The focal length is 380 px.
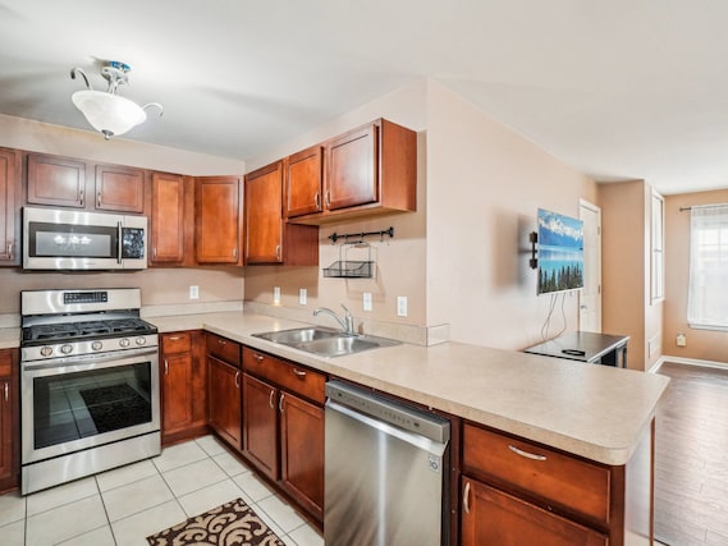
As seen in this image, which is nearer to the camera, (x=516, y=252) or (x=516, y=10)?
(x=516, y=10)

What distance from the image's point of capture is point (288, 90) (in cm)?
237

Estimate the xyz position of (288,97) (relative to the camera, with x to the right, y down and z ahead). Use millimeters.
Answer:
(-499, -1150, 2474)

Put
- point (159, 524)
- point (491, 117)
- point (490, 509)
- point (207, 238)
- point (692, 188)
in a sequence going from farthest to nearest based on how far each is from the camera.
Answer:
1. point (692, 188)
2. point (207, 238)
3. point (491, 117)
4. point (159, 524)
5. point (490, 509)

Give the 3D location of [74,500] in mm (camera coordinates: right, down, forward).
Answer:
(-1717, 1352, 2184)

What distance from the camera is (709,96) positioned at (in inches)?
100

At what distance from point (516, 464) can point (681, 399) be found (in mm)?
4171

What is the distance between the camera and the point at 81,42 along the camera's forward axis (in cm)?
184

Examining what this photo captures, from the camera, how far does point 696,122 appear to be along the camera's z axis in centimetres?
297

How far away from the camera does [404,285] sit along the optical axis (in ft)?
7.64

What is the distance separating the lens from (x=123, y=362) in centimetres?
252

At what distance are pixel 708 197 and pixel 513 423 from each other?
6271 millimetres

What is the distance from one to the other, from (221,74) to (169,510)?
8.28 ft

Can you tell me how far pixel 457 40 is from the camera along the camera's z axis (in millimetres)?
1870

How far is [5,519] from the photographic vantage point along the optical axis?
2.00m

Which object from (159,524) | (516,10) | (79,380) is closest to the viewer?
(516,10)

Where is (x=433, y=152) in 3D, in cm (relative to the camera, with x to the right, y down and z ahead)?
(40, -71, 225)

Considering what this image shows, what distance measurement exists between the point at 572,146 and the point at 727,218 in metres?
3.53

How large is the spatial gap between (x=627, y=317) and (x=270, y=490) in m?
4.62

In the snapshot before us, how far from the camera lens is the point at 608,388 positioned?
1.49 metres

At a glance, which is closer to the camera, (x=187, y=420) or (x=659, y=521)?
(x=659, y=521)

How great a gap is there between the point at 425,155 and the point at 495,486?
1698 mm
